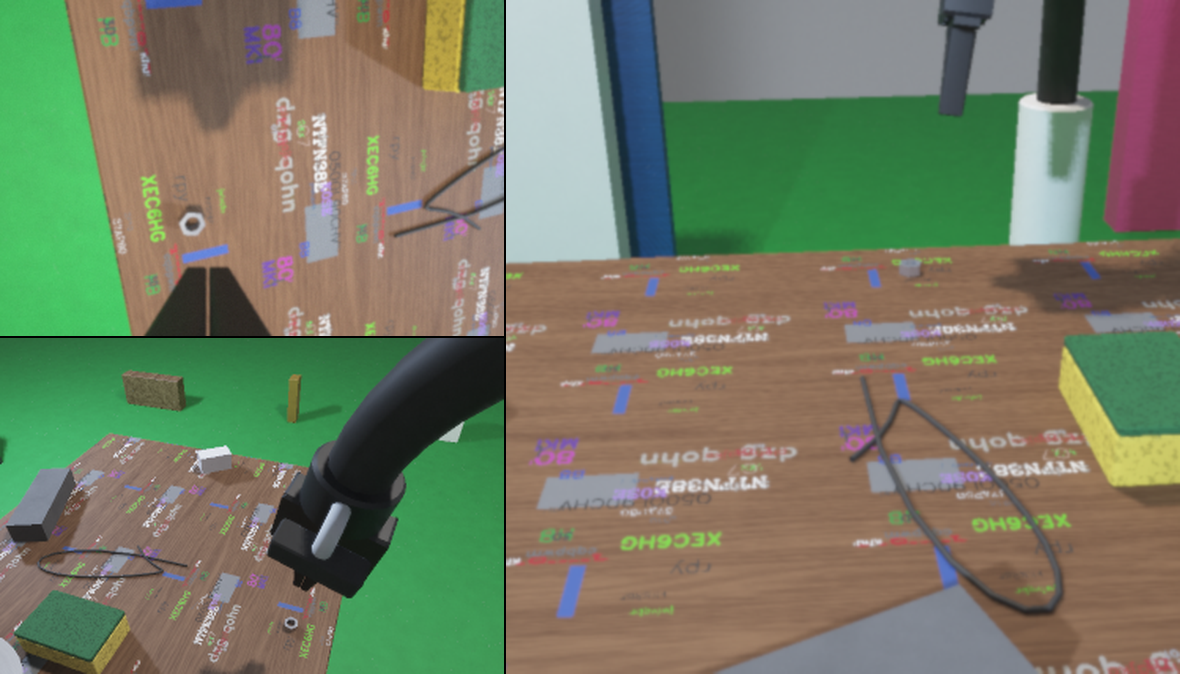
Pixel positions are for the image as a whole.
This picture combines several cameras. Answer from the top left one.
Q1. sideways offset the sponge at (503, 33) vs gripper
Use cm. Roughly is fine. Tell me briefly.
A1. Taken left-right from the claw, the sponge at (503, 33) is located 20cm right.

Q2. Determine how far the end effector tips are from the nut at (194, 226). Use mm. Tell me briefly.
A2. The gap between the jaw tips and the nut at (194, 226) is about 124mm.

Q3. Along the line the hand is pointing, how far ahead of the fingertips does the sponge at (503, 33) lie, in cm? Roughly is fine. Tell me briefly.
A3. Along the gripper's pointing direction, the sponge at (503, 33) lies ahead of the fingertips by 12cm.

